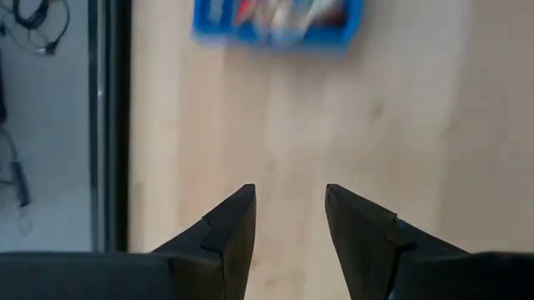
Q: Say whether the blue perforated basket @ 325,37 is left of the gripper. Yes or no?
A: no
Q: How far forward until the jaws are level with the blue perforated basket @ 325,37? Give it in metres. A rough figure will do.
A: roughly 0.10 metres
